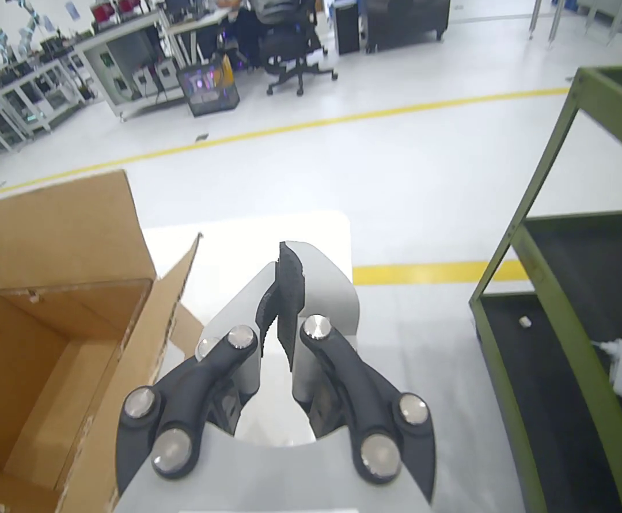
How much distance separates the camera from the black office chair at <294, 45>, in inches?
92.1 inches
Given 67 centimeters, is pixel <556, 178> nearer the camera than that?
no
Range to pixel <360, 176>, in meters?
1.616 meters
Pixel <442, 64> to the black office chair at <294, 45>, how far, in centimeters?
128.3 centimeters
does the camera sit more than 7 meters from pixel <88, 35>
no
